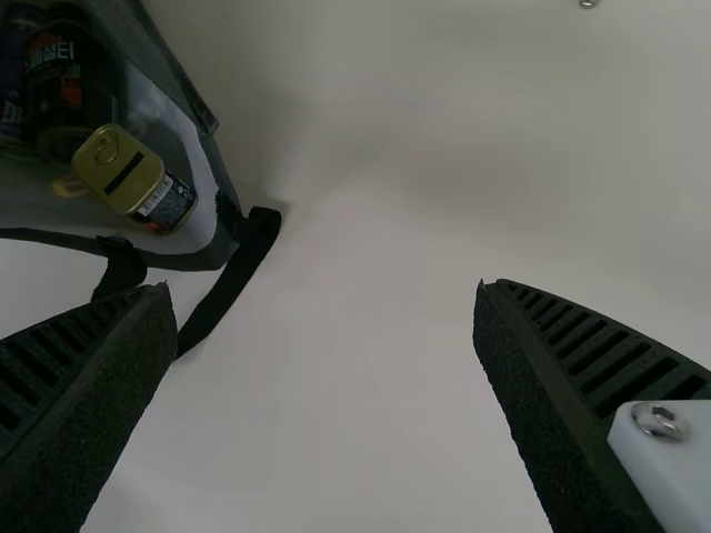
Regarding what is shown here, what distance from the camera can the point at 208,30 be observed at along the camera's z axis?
0.44 m

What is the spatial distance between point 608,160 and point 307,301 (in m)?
0.24

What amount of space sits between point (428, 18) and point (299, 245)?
22.3cm

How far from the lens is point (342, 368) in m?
0.31

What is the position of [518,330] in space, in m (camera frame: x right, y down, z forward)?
(0.034, 0.013, 0.091)

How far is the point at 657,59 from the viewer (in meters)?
0.31

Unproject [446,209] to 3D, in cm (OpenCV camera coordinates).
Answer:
(6.6, -4.2, 32.2)

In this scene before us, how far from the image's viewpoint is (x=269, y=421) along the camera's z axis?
0.32m

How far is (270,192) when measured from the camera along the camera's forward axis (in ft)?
1.21

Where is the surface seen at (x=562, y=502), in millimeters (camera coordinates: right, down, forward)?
(33, 37, 68)

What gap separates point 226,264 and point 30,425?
0.30 meters

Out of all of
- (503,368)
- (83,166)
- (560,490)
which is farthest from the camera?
(83,166)

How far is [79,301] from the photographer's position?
1.298 feet

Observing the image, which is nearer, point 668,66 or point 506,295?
point 506,295

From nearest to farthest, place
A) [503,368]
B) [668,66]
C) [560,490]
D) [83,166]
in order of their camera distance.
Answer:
[560,490] → [503,368] → [668,66] → [83,166]

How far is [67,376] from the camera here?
0.249 feet

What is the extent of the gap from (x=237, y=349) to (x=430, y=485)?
0.562ft

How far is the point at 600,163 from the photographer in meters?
0.30

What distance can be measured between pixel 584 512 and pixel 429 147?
30.5 cm

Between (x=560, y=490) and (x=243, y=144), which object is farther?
(x=243, y=144)

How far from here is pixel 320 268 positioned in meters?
0.34

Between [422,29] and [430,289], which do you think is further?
[422,29]

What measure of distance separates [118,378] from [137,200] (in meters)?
0.29
